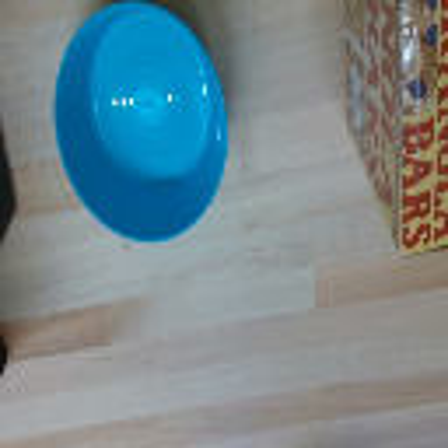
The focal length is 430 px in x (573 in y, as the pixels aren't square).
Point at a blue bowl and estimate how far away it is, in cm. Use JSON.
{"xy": [141, 120], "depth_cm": 33.6}
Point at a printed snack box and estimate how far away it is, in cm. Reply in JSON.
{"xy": [397, 50], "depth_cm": 22.5}
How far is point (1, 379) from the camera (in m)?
0.432
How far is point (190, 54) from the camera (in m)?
0.319
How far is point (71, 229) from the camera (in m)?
0.372
